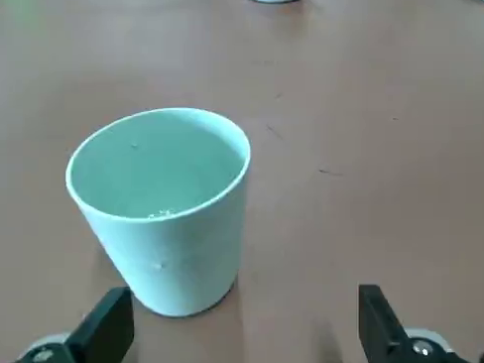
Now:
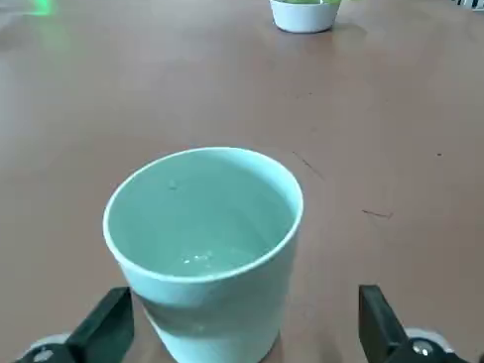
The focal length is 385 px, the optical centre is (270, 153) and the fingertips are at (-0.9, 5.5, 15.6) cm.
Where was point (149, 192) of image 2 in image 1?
[111, 150]
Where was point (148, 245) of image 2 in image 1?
[111, 198]
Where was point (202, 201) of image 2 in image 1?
[163, 158]
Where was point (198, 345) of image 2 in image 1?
[157, 283]
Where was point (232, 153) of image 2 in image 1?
[189, 112]
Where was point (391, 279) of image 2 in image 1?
[341, 232]
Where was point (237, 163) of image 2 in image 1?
[193, 122]
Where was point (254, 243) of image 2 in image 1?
[209, 192]
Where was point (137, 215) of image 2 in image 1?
[99, 171]
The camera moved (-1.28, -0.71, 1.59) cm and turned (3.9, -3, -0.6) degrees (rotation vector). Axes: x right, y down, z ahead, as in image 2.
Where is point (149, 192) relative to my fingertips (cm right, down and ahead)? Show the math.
Same point in image 1: (111, 150)
Lens distortion: small
With the camera's turn undone = (111, 150) rotated by (-3.9, 3, 0.6) degrees = (134, 175)
Shift in y = 175 − 192 = -17 px
Pixels from centre = 175 − 153 = 22 px
Depth = (focal length × move down − pixels from centre × move ahead) ÷ shift = (385 × (-0.71) − 22 × 1.59) ÷ (-17) = (-273.35 − 34.98) ÷ (-17) = -308.33 ÷ (-17) = 18.1 cm
Right of the camera = (x − centre x) × depth ÷ focal length = (149 − 270) × 18.1 ÷ 385 = -5.7 cm
Down from the camera = (y − centre y) × depth ÷ focal length = (192 − 153) × 18.1 ÷ 385 = 1.8 cm
Offset = (right, down, depth) − fingertips = (-5.7, 1.8, 18.1) − (-0.9, 5.5, 15.6) = (-4.8, -3.7, 2.5) cm
Between the fingers? no
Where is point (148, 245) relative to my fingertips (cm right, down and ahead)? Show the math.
Same point in image 1: (111, 198)
Lens distortion: small
With the camera's turn undone = (111, 198) rotated by (-3.9, 3, 0.6) degrees = (132, 222)
Shift in y = 222 − 245 = -23 px
Pixels from centre = 222 − 153 = 69 px
Depth = (focal length × move down − pixels from centre × move ahead) ÷ shift = (385 × (-0.71) − 69 × 1.59) ÷ (-23) = (-273.35 − 109.71) ÷ (-23) = -383.06 ÷ (-23) = 16.7 cm
Right of the camera = (x − centre x) × depth ÷ focal length = (148 − 270) × 16.7 ÷ 385 = -5.3 cm
Down from the camera = (y − centre y) × depth ÷ focal length = (245 − 153) × 16.7 ÷ 385 = 4.0 cm
Offset = (right, down, depth) − fingertips = (-5.3, 4.0, 16.7) − (-0.9, 5.5, 15.6) = (-4.4, -1.5, 1.1) cm
Between the fingers? maybe
